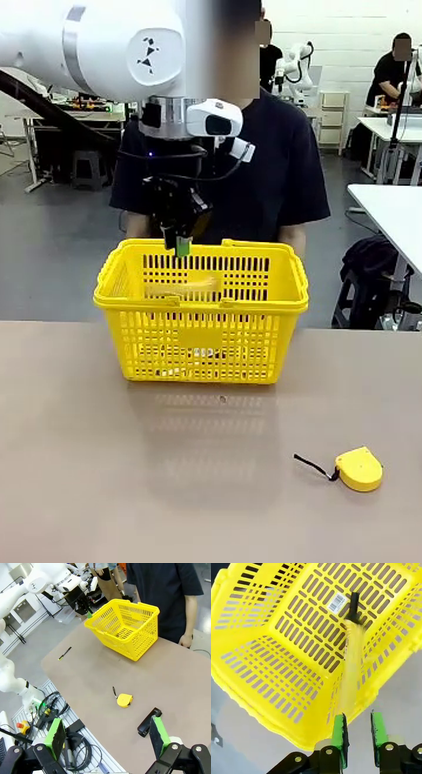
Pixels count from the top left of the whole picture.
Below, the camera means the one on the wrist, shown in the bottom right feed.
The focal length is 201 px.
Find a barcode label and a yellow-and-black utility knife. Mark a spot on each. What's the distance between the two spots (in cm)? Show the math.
Barcode label: at (336, 602), depth ≈ 38.5 cm
Yellow-and-black utility knife: at (352, 635), depth ≈ 33.1 cm
Gap across the image ≈ 8.0 cm
Depth gap = 38.5 − 33.1 = 5.4 cm
Straight-line distance = √(gap across the image² + depth gap²) = √(8.0² + 5.4²) = 9.7 cm
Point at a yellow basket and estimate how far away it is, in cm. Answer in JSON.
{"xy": [253, 602], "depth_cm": 30.8}
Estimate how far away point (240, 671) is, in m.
0.29
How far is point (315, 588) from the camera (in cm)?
38.5
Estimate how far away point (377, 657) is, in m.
0.27
